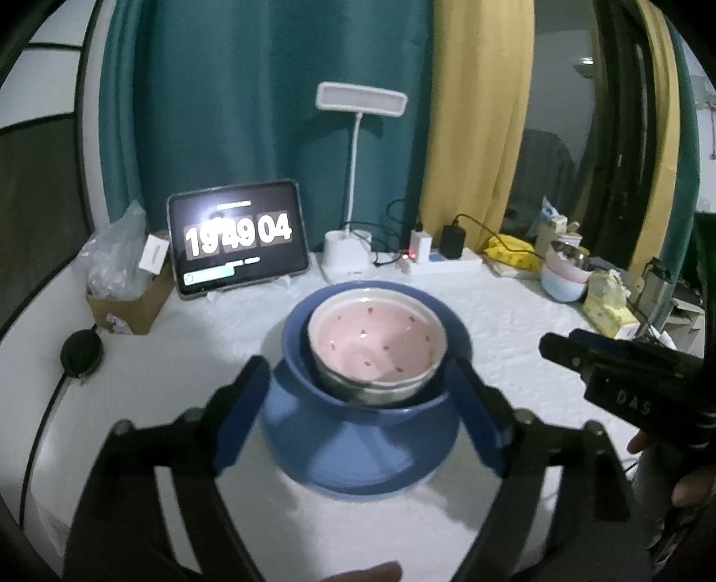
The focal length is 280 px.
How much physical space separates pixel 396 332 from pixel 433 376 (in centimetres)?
7.8

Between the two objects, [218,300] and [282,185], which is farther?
[282,185]

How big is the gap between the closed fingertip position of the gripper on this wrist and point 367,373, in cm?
13.6

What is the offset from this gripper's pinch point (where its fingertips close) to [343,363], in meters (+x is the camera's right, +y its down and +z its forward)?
(-0.012, 0.038, 0.132)

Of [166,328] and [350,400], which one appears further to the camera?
[166,328]

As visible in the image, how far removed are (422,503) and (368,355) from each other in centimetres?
16.2

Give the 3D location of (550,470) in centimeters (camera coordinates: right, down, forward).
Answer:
(21.5, 20.0, 19.5)

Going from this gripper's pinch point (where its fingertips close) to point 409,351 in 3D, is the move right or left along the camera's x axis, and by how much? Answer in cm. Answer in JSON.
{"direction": "right", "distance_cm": 5.5}

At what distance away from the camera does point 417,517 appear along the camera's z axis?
174 millimetres

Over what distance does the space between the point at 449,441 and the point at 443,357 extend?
79 mm

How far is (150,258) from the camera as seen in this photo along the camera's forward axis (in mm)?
317

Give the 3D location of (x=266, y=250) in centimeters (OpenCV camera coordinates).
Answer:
(-15.9, -6.7, 46.6)

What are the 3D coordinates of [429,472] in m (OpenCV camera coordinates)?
(0.061, 0.152, 0.186)

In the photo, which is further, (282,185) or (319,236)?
(319,236)

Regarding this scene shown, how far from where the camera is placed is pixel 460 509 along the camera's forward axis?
177 mm

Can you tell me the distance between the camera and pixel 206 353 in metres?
0.32

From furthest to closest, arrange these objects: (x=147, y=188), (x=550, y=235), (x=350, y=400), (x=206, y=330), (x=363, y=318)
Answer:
1. (x=550, y=235)
2. (x=147, y=188)
3. (x=206, y=330)
4. (x=363, y=318)
5. (x=350, y=400)

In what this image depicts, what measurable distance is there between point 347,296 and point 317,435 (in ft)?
0.47

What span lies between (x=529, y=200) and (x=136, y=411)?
131.0 cm

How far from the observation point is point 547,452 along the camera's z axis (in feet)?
0.17

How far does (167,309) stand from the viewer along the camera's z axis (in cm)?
38.3

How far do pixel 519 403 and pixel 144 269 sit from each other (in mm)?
549

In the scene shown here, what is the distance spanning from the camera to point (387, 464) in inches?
8.59

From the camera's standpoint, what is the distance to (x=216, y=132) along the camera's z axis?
0.40 m

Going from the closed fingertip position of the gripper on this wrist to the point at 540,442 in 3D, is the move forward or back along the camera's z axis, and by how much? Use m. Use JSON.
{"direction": "back", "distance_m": 0.073}

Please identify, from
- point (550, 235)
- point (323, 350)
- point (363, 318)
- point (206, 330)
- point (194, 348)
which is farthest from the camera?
point (550, 235)

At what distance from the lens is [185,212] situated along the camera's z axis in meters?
0.39
